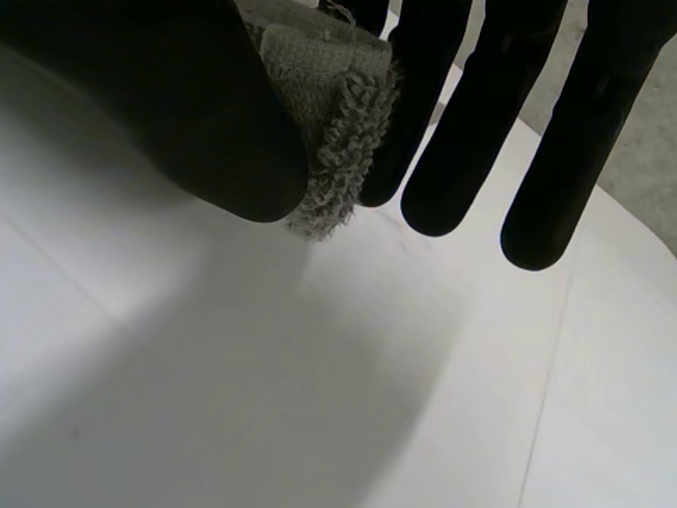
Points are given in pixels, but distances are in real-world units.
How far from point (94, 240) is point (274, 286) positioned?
0.064 metres

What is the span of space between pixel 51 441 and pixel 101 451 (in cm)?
1.2

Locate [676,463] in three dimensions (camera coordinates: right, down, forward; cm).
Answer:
(18.0, 11.2, 28.4)

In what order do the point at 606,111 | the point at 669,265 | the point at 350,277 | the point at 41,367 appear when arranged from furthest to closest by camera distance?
the point at 669,265 → the point at 350,277 → the point at 41,367 → the point at 606,111

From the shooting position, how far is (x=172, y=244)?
0.645ft

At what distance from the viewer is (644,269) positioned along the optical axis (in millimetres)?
475

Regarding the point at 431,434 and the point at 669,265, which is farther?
the point at 669,265

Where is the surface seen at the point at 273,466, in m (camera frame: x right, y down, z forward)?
(-0.019, 0.062, 0.163)

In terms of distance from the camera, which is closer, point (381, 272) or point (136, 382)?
point (136, 382)

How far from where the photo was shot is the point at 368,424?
191 mm

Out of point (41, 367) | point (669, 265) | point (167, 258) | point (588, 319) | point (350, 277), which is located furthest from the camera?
point (669, 265)

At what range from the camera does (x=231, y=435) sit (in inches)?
6.38

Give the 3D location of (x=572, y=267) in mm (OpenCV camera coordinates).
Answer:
(165, 10, 382)

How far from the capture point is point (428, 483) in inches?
7.45

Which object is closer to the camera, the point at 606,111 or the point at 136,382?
the point at 606,111

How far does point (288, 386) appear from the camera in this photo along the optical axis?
0.603 feet

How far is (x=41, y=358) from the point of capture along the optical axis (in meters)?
0.148

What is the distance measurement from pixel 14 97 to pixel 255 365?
13.1 centimetres

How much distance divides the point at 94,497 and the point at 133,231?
88 millimetres

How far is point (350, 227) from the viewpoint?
0.264 meters

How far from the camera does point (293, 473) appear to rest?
0.165 meters

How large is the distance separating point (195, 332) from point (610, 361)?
25.2cm

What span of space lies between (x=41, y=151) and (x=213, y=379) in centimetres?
10.0
